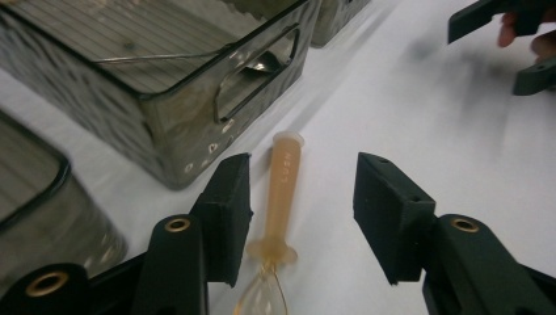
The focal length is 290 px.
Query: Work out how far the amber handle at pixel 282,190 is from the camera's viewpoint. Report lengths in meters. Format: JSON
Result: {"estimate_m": 0.169}
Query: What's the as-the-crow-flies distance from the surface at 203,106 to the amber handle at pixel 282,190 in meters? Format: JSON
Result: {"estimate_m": 0.066}
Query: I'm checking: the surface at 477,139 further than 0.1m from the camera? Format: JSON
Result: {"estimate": true}
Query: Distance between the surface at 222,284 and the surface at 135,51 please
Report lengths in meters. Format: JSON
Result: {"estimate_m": 0.198}
